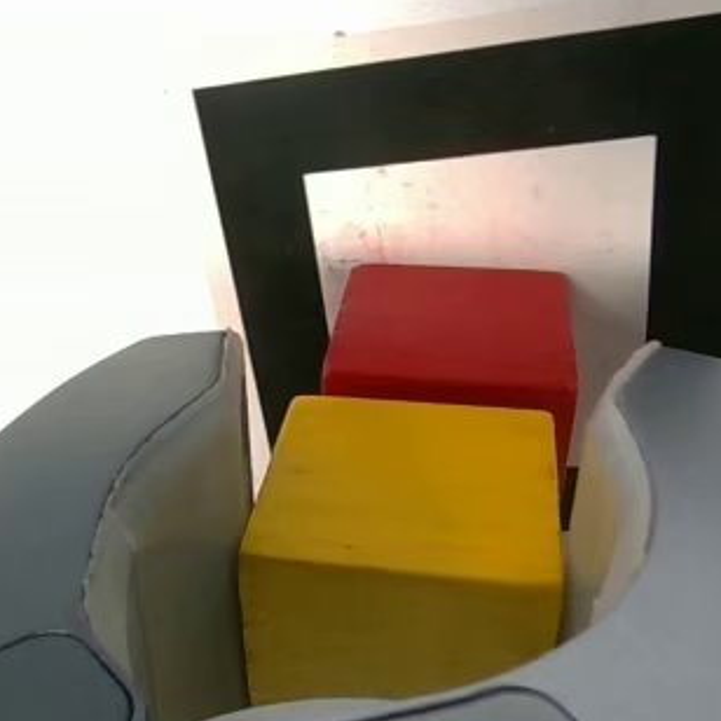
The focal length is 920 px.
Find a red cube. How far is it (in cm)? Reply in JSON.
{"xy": [443, 335], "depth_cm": 15.6}
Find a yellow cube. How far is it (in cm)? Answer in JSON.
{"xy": [403, 539], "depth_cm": 11.6}
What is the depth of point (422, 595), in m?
0.11
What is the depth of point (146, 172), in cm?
18.0
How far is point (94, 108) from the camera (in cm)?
17.5
